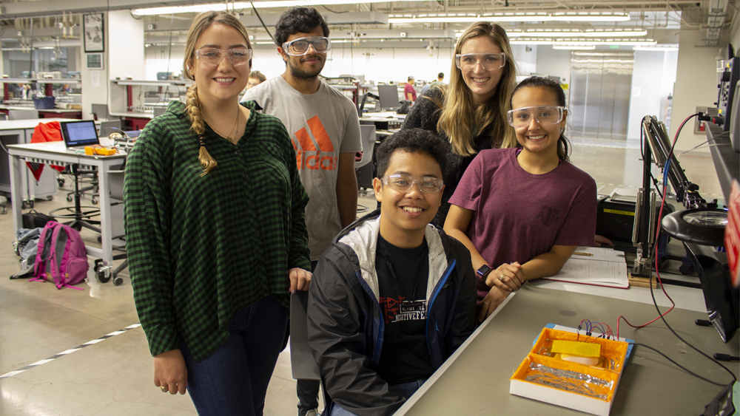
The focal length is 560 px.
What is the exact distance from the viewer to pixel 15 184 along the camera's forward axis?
459cm

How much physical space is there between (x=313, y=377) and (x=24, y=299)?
10.5 feet

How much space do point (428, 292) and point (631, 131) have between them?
17.3 metres

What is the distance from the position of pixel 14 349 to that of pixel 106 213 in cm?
122

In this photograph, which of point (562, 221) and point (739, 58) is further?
point (739, 58)

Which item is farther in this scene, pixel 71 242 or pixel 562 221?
pixel 71 242

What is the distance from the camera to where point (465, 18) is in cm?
961

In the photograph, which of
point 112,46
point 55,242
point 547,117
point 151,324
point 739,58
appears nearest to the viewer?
point 151,324

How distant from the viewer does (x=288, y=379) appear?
9.14ft

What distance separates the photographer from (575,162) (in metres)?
10.6

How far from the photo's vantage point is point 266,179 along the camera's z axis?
4.53ft

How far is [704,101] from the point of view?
1305cm

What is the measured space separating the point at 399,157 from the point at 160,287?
65 centimetres

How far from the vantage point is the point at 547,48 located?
62.4ft

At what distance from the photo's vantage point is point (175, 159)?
126 cm

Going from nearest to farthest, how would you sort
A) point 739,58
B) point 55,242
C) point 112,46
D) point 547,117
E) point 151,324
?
point 151,324, point 547,117, point 739,58, point 55,242, point 112,46

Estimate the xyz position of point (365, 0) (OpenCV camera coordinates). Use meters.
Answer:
(-0.06, -2.85, 7.71)

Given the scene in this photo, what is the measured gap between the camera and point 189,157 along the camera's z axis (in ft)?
4.18

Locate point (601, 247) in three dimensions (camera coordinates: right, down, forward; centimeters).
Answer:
(93, 16, 226)

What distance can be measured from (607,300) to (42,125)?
554cm

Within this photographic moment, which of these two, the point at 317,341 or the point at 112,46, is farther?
the point at 112,46

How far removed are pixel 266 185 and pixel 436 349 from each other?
0.59 meters

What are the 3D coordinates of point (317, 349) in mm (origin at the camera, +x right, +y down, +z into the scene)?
(-125, 338, 1347)
